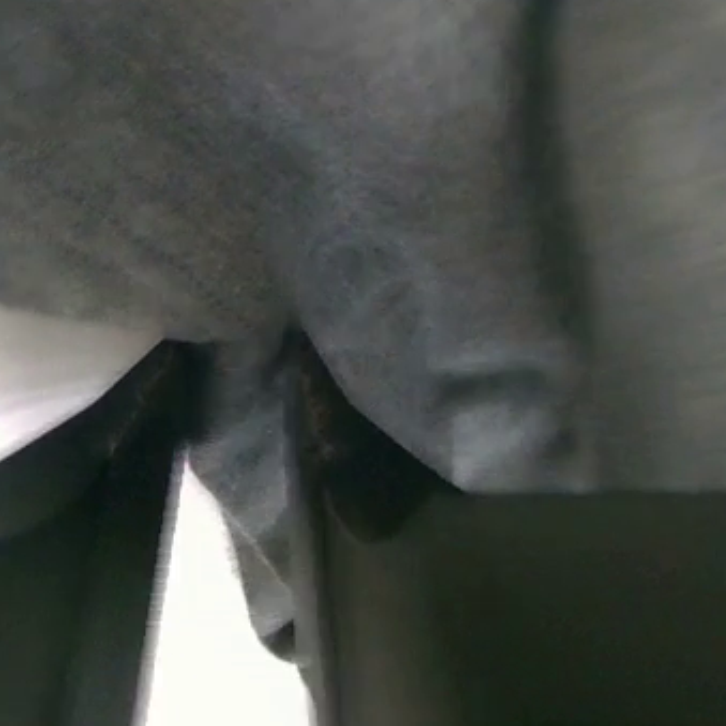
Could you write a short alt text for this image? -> A blurry close-up of soft grey, fabric-like material above dark gripper-like shapes, with a bright white background peeking through.
Can you confirm the jaws are lined up with the point at 223,114 to within 0.02 meters? -> no
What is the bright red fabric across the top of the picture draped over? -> The fabric-like material across the top is grey, not bright red, and what it may be draped over isn't clear.
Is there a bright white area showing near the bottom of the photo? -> Yes, there is.
